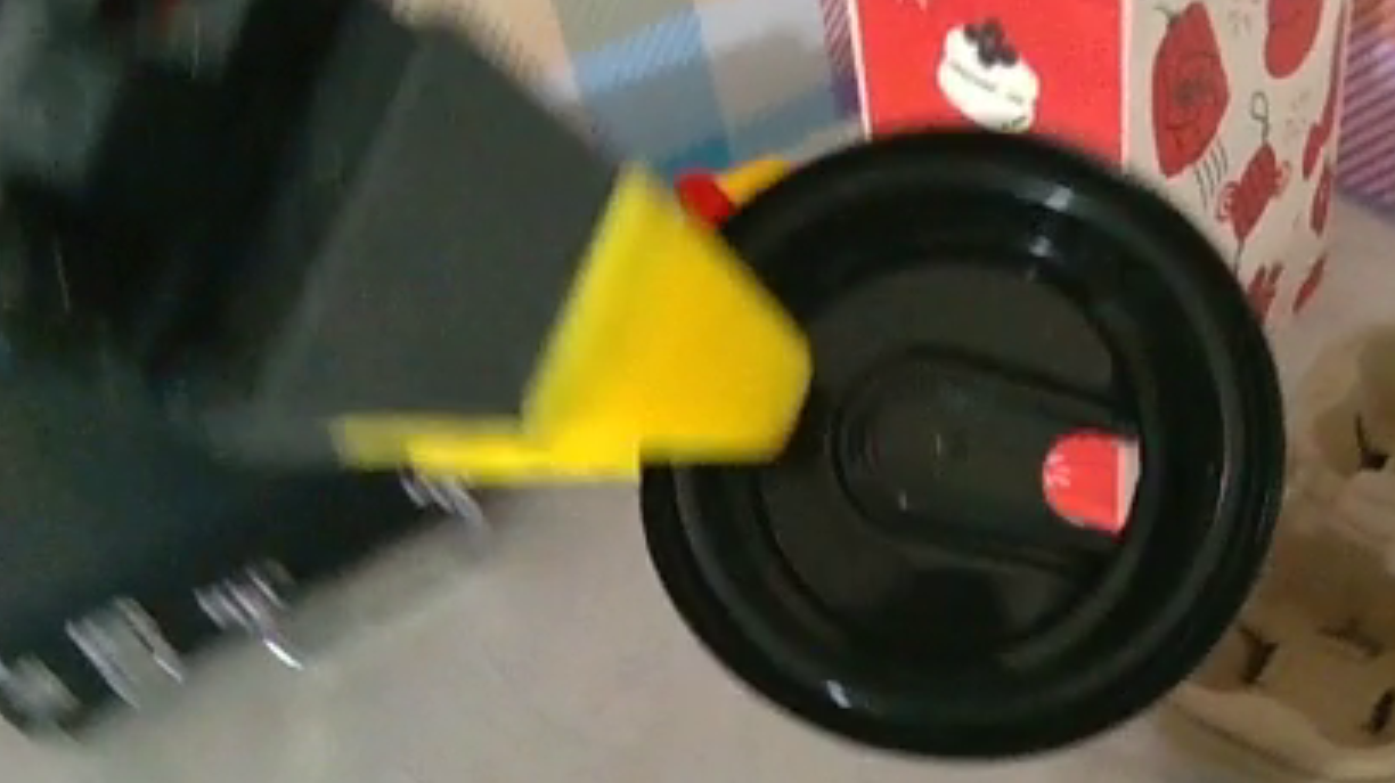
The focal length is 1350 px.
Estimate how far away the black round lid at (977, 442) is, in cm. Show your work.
Actual size ~ 8.7 cm
Opposite edges: (878, 748), (1071, 153)
Size in the image = sqrt((1071 - 878)**2 + (748 - 153)**2) = 626 px
Distance = focal length * actual size / size in the image = 1350 * 8.7 / 626 = 18.8 cm
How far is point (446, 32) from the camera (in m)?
0.170
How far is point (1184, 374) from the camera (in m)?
0.190
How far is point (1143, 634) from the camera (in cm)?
18.2
